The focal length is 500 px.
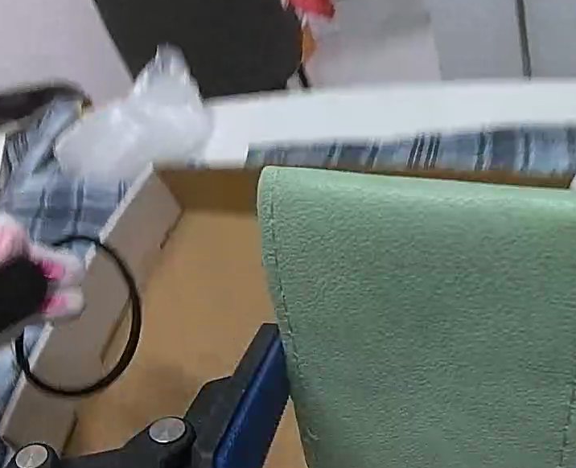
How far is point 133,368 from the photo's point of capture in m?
0.25

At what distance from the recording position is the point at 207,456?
3.12 inches

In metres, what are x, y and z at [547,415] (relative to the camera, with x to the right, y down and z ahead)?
(0.047, 0.035, 0.079)

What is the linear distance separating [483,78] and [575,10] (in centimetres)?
35.3

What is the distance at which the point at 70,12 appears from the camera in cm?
162.4

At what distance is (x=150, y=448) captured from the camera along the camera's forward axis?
0.259ft

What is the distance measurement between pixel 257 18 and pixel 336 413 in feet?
3.41

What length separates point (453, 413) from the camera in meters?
0.09

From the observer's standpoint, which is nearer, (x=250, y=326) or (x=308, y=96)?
(x=250, y=326)

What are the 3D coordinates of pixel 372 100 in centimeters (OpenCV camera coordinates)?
(6.2, -10.2, 36.4)

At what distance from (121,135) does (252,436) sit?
320mm

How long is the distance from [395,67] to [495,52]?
28.48 inches

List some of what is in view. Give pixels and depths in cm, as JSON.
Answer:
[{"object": "green pouch", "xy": [441, 345], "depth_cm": 8.7}]

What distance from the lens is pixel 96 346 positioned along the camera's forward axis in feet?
0.83

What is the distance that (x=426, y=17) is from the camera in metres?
2.15

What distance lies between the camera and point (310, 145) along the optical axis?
34.1 centimetres

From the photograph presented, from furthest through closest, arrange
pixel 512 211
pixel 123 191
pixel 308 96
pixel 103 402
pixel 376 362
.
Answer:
pixel 308 96 → pixel 123 191 → pixel 103 402 → pixel 376 362 → pixel 512 211

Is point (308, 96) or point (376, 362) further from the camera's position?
point (308, 96)
